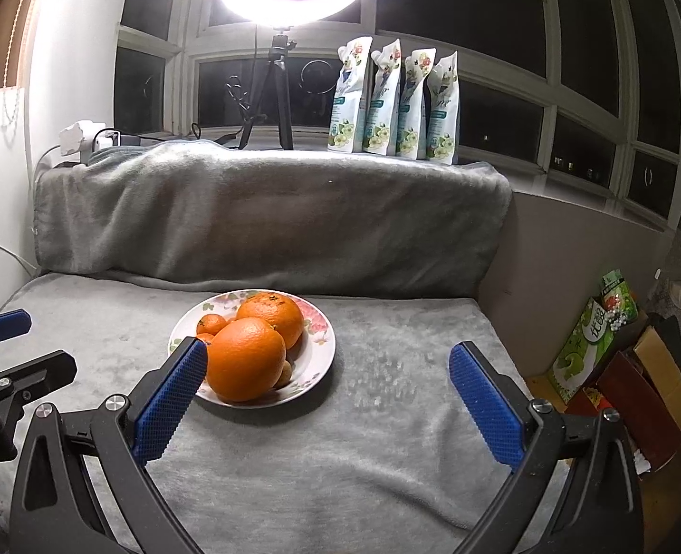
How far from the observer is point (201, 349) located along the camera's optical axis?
10.4cm

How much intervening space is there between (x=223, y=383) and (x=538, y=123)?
1530 mm

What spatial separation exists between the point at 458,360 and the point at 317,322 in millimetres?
236

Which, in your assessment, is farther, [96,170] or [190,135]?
[190,135]

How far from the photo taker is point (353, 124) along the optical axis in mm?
469

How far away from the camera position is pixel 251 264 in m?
0.405

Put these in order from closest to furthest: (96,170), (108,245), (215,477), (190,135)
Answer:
(215,477), (96,170), (108,245), (190,135)

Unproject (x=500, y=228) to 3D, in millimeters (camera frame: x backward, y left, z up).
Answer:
(-382, -238, 68)

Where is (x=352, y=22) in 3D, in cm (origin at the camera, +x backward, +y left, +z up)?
(-78.0, -6.1, 94.0)

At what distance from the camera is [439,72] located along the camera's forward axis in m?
0.447

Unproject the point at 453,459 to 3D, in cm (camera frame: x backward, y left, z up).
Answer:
(-20.5, -9.9, -15.9)

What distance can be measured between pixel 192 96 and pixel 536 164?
156.4cm

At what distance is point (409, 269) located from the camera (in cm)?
41.5

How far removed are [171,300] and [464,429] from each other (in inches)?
15.91

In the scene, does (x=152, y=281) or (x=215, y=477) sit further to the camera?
(x=152, y=281)

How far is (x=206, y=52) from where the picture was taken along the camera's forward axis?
786 millimetres

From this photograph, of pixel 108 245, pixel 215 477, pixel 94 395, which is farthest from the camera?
pixel 108 245

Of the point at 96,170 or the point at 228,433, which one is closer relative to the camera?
the point at 228,433

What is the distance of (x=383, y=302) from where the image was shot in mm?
417

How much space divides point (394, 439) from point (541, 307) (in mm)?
450

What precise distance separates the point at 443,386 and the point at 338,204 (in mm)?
251

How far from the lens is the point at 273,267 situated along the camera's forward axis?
1.352 ft

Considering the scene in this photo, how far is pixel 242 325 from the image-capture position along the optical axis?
22.5cm
